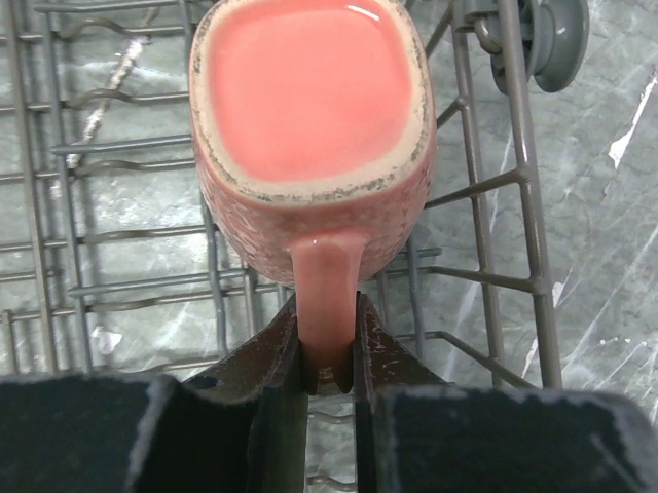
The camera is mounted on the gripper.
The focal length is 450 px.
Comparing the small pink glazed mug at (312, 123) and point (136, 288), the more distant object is point (136, 288).
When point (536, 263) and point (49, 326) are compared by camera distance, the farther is point (49, 326).
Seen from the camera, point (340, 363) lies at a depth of 113 millimeters.
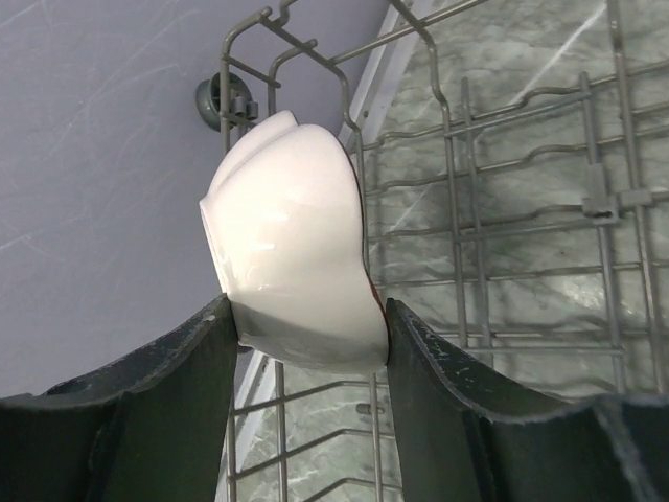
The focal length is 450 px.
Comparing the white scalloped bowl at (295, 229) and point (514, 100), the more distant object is point (514, 100).
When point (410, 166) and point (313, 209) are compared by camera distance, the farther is point (410, 166).
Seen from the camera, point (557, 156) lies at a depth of 222 millimeters.
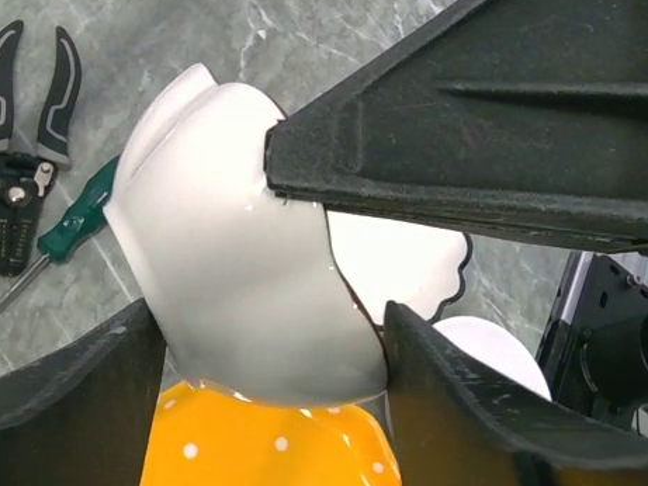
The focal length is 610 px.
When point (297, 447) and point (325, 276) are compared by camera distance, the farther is point (297, 447).
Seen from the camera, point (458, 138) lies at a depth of 116 millimeters.
